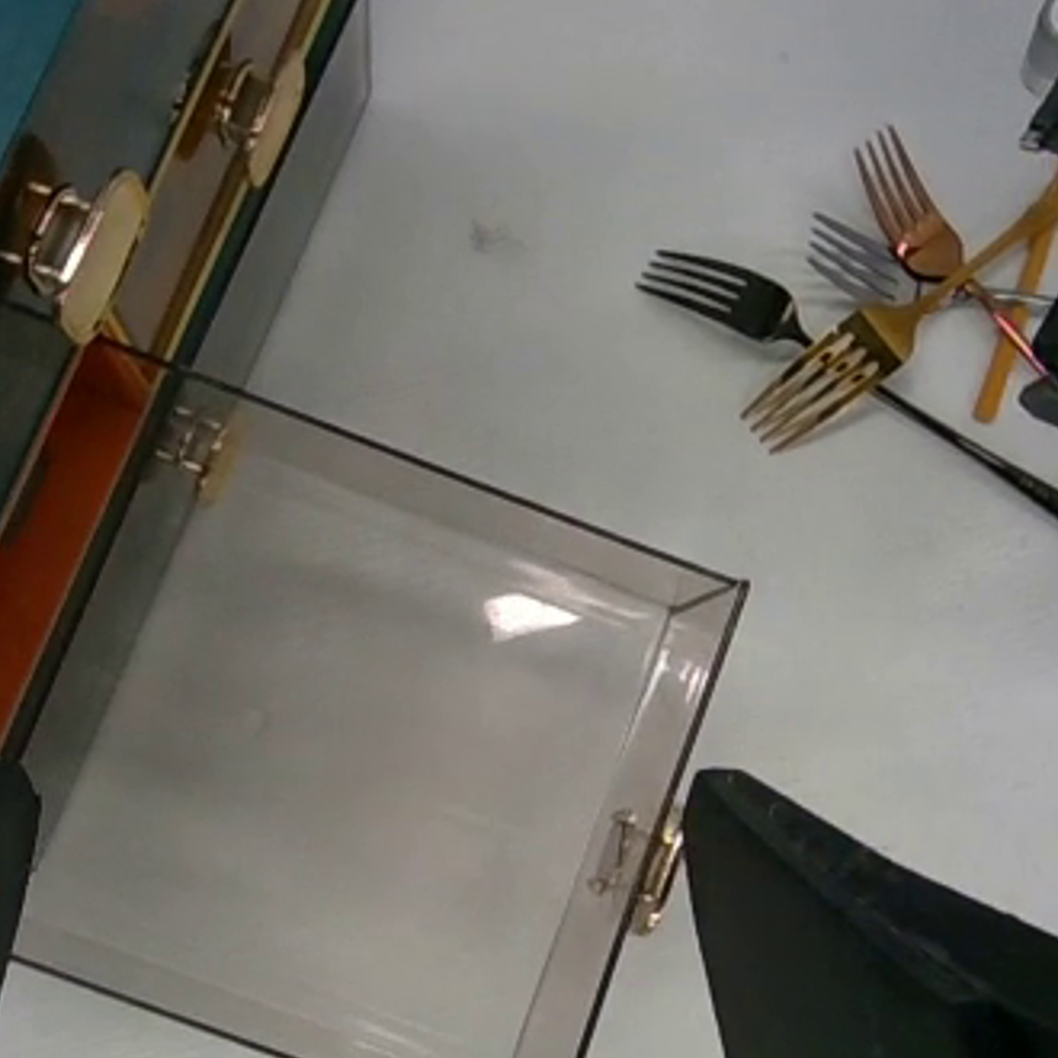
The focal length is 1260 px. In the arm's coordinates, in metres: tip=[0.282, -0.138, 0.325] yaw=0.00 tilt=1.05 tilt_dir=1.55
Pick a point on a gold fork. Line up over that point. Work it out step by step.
Gold fork: at (860, 354)
Spot straight below the gripper: (368, 837)
Gap right in the picture ≈ 0.181 m
Gap up in the picture ≈ 0.176 m
Picture right, in the arm's axes = (cos(yaw), sin(yaw)) = (cos(0.00), sin(0.00)) = (1.000, 0.000)
Picture up, in the arm's axes = (-sin(yaw), cos(yaw)) = (0.000, 1.000)
Move = gap right * picture right + gap up * picture up = 0.181 * (1.000, 0.000) + 0.176 * (0.000, 1.000) = (0.181, 0.176) m
Goal = tip + move = (0.282, -0.138) + (0.181, 0.176) = (0.463, 0.038) m
Length of the move = sqrt(0.181^2 + 0.176^2) = 0.252 m
Lined up before moving (within 0.02 m)? 0.252 >= 0.02, so no
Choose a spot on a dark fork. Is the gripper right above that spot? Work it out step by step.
Dark fork: at (697, 283)
Spot straight below the gripper: (368, 837)
Gap right in the picture ≈ 0.124 m
Gap up in the picture ≈ 0.207 m
Picture right, in the arm's axes = (cos(yaw), sin(yaw)) = (cos(0.00), sin(0.00)) = (1.000, 0.000)
Picture up, in the arm's axes = (-sin(yaw), cos(yaw)) = (0.000, 1.000)
Move = gap right * picture right + gap up * picture up = 0.124 * (1.000, 0.000) + 0.207 * (0.000, 1.000) = (0.124, 0.207) m
Goal = tip + move = (0.282, -0.138) + (0.124, 0.207) = (0.406, 0.069) m
Length of the move = sqrt(0.124^2 + 0.207^2) = 0.241 m
Lined up (within 0.02 m)? 0.241 >= 0.02, so no
